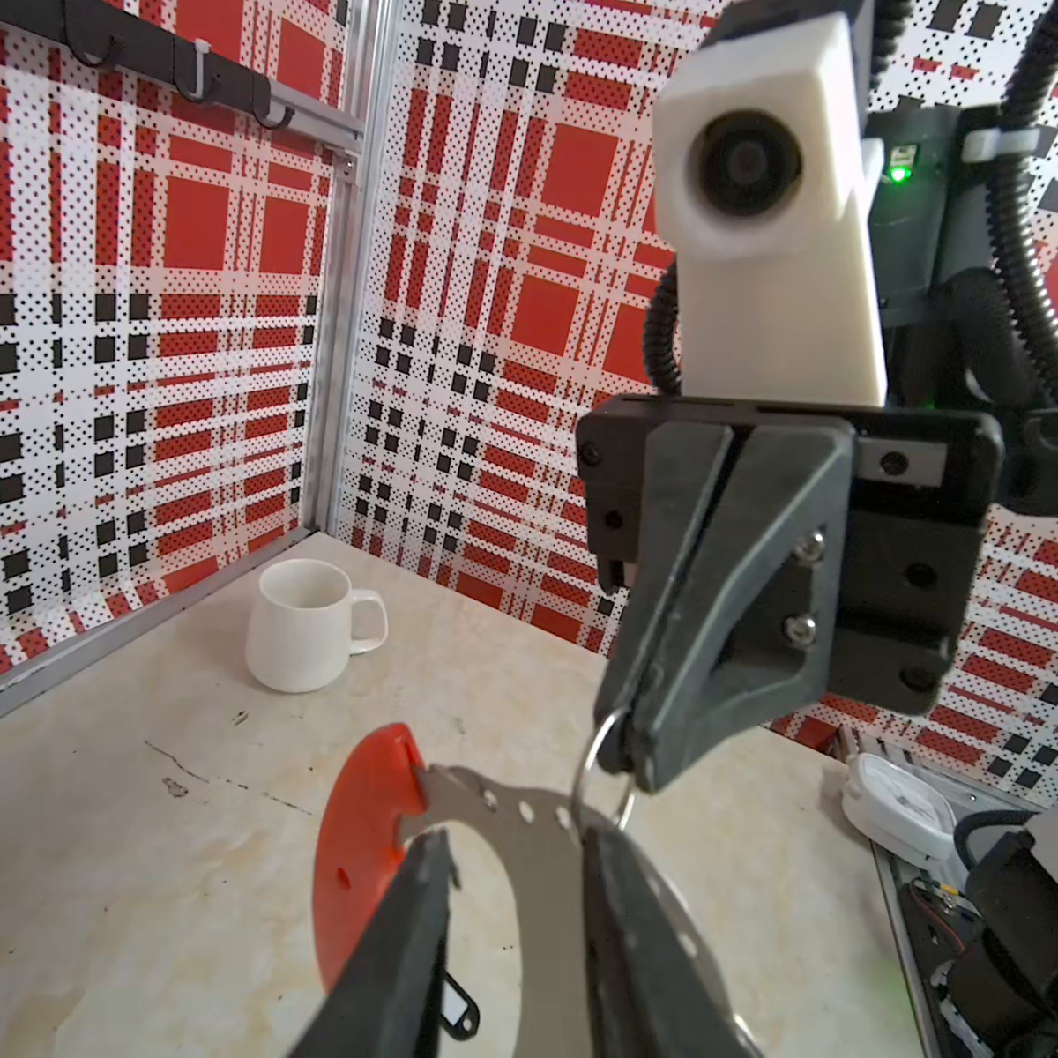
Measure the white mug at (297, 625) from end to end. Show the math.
True span ≈ 13.5 cm
Edge pixels: (249, 619), (385, 637)
Apparent span = √((385 − 249)² + (637 − 619)²) = 137 px
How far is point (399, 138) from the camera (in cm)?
67.0
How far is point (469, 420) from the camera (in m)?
0.752
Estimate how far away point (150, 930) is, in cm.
35.9
